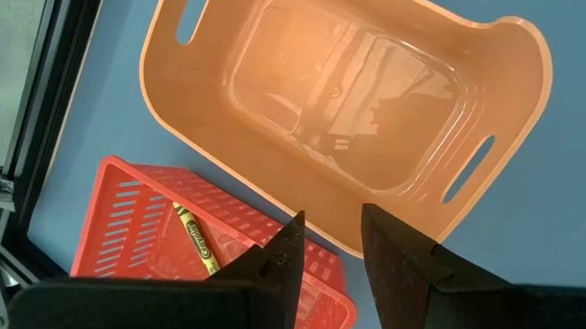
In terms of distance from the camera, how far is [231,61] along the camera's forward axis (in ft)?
0.633

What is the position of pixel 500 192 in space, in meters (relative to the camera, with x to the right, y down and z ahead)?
(0.110, 0.015, 0.162)

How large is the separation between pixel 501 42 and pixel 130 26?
0.228 metres

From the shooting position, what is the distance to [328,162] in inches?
7.30

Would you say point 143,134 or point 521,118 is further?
point 143,134

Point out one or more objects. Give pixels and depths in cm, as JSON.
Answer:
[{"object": "yellow crayon", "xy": [195, 237], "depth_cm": 21.9}, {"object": "orange tray", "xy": [352, 96], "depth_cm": 17.7}, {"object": "red tray", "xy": [131, 221], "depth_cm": 20.8}]

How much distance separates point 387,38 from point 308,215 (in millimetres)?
104

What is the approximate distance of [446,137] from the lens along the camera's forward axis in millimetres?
164

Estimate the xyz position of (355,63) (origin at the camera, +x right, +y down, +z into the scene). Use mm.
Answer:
(35, -56, 173)

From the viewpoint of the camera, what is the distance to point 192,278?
0.234 meters

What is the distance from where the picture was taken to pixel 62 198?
26.7 centimetres

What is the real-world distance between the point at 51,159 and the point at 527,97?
32.9cm

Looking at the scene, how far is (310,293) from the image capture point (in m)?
0.205

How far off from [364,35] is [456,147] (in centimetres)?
7.8

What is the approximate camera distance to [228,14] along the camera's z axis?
0.572ft

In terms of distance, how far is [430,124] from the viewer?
166mm

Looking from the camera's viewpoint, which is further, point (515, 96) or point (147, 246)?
point (147, 246)

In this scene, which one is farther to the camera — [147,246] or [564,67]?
[147,246]
